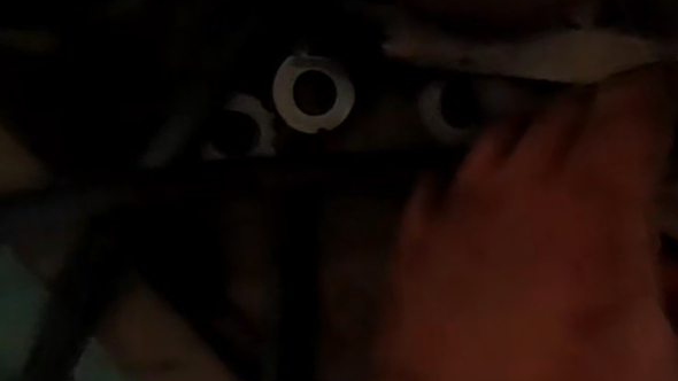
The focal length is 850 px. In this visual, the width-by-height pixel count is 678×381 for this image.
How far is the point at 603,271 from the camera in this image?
0.598 feet

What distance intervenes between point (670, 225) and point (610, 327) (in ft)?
0.184

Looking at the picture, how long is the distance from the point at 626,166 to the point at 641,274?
0.025 m

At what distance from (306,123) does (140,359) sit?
0.093 m

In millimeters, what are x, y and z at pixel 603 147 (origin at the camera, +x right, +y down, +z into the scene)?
(62, -10, 198)

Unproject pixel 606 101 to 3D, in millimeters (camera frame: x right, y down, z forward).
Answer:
(68, -23, 213)

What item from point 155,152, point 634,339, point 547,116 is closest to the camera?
point 634,339

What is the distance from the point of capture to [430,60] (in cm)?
26.8

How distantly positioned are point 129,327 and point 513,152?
0.134 m

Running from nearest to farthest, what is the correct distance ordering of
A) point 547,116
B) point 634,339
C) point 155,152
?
1. point 634,339
2. point 547,116
3. point 155,152

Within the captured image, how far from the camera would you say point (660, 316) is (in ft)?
0.604

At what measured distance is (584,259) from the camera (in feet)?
0.598

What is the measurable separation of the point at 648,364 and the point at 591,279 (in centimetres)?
2.1

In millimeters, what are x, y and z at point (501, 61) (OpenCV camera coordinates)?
(53, -42, 271)

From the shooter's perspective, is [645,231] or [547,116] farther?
[547,116]

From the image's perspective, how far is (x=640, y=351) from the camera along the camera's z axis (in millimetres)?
179

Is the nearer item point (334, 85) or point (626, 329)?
point (626, 329)

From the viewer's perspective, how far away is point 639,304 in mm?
182

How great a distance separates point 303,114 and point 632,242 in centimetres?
12.8

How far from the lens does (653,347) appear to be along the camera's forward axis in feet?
0.591

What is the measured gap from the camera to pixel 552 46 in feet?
0.909

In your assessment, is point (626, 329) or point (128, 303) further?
point (128, 303)

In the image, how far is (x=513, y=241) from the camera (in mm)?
196
